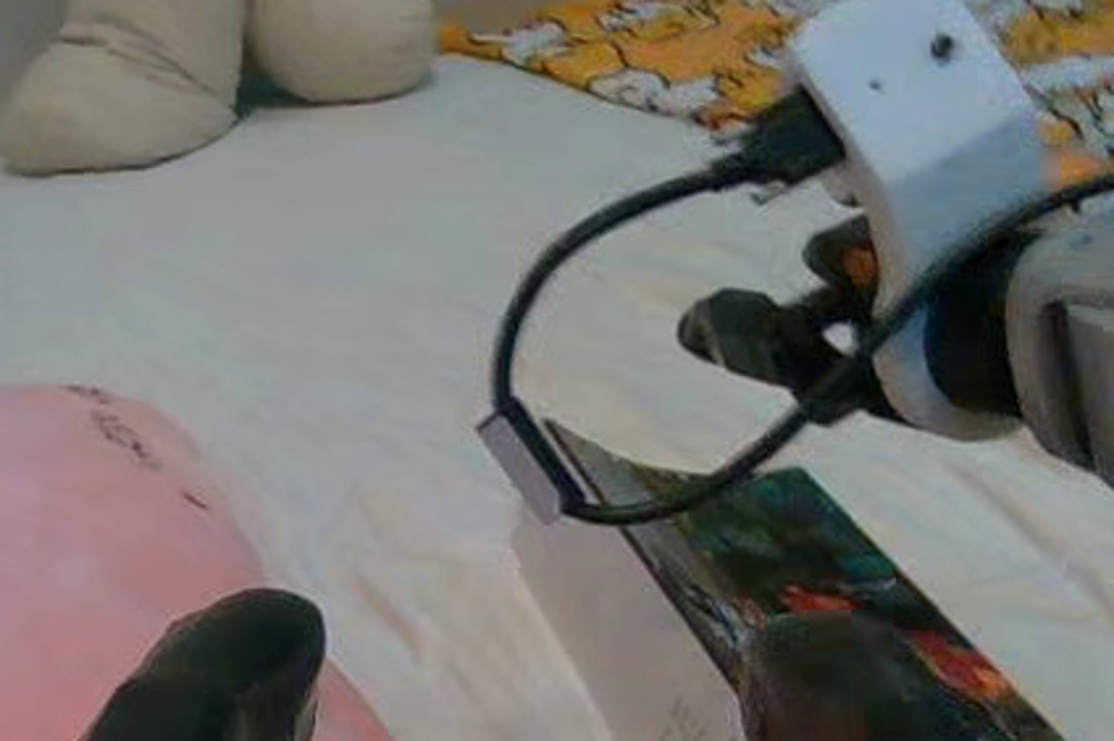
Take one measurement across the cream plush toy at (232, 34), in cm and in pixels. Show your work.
Real size ≈ 37.0 cm
Opposite edges: (61, 34), (434, 34)
Size in the image = 434 - 61 = 373 px
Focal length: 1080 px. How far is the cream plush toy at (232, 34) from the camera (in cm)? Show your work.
Depth = focal length * real size / size in the image = 1080 * 37.0 / 373 = 107.1 cm
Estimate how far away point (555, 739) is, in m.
0.396
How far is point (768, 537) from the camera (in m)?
0.459
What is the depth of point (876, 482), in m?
0.512
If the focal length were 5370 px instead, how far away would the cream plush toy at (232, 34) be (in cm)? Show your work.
Depth = focal length * real size / size in the image = 5370 * 37.0 / 373 = 532.7 cm
